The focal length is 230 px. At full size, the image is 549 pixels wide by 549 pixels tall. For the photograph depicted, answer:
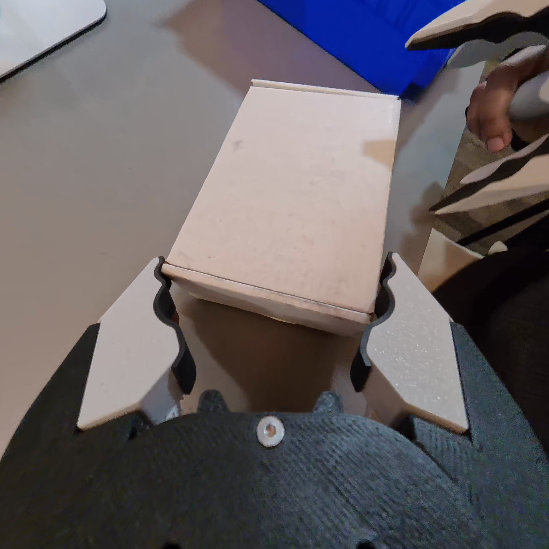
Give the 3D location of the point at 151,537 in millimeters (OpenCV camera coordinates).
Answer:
(-20, 43, 37)

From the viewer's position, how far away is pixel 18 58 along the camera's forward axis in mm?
190

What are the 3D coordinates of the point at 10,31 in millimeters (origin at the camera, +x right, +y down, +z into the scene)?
(-226, -208, 197)

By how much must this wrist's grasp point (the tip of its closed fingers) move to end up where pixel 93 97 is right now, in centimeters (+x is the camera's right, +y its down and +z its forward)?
(-15.5, -13.7, 4.4)

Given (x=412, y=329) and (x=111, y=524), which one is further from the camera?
(x=412, y=329)

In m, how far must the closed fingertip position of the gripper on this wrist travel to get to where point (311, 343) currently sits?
0.07

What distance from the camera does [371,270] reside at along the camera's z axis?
0.11 meters

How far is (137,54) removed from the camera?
0.725ft

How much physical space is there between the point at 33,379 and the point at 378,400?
0.599 feet

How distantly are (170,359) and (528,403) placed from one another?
26.5 centimetres

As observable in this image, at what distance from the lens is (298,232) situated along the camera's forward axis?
118 mm

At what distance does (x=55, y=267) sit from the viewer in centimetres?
15.2

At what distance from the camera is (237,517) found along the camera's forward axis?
3.9 centimetres

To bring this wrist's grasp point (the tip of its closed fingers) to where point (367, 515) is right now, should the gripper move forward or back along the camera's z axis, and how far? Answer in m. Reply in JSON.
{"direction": "back", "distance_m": 0.113}

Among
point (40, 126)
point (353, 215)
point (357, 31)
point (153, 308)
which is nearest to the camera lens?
point (153, 308)

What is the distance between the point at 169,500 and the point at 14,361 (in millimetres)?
162

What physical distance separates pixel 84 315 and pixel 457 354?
194 mm

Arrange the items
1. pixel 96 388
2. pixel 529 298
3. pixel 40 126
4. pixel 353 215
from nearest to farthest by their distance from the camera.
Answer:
pixel 96 388 → pixel 353 215 → pixel 40 126 → pixel 529 298

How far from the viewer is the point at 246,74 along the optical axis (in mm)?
241

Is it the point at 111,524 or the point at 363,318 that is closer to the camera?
the point at 111,524

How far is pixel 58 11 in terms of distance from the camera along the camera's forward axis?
213 mm

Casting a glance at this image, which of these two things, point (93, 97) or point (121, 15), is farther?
point (121, 15)

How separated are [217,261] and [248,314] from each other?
0.214 feet

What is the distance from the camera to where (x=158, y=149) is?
0.19 meters

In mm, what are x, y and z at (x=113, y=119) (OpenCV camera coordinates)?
(-136, -131, 195)

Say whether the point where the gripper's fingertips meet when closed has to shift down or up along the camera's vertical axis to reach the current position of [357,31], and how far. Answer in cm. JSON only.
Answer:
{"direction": "up", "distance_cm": 24.3}

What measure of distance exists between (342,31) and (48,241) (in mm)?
349
